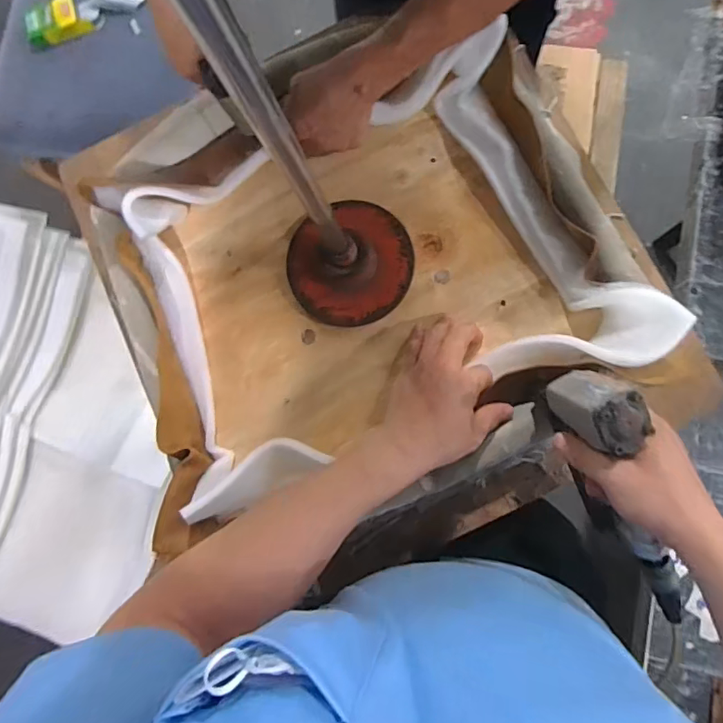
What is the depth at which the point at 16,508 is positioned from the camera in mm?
1589

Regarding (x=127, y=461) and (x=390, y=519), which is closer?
(x=390, y=519)

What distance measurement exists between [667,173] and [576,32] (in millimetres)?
616

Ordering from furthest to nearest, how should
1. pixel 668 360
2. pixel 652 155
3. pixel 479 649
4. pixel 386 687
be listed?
pixel 652 155 > pixel 668 360 > pixel 479 649 > pixel 386 687

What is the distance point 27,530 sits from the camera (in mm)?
1553

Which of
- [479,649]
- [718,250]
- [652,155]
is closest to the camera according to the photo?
[479,649]

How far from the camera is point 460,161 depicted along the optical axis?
23.22 inches

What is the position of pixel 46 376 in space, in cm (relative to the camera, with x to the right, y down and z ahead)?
(-92.1, 3.0, 156.9)

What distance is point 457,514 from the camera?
602mm

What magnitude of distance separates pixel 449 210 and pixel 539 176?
0.348 feet

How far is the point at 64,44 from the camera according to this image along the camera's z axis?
1098 mm

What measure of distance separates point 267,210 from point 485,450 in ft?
1.210

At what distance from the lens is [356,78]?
0.498 m

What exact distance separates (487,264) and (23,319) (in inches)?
54.34

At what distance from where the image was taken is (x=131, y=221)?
551 millimetres

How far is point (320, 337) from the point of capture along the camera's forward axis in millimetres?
593

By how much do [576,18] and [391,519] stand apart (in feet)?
6.148

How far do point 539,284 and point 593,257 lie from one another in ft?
0.208

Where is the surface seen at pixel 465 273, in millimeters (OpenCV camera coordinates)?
(123, -105, 576)

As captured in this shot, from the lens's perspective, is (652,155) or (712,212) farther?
(652,155)

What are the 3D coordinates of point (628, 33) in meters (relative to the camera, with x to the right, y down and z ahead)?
(1.036, -1.272, 1.816)

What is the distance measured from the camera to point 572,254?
546mm

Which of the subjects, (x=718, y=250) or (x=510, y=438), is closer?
(x=510, y=438)
